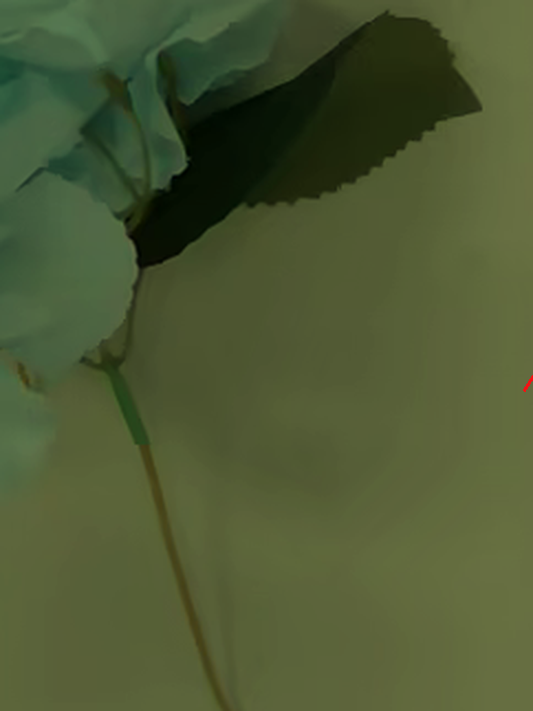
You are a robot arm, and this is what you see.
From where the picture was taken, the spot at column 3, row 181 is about 0.18 m away.
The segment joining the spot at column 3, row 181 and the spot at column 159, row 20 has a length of 0.05 m.
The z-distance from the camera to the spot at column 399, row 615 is 0.27 m.
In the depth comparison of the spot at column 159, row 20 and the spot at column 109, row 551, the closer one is the spot at column 159, row 20.
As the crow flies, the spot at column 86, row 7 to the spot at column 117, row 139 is 0.03 m.
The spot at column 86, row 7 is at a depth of 0.19 m.
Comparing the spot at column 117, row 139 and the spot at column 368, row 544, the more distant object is the spot at column 368, row 544.
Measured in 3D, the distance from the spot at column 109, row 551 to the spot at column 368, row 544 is 0.10 m.
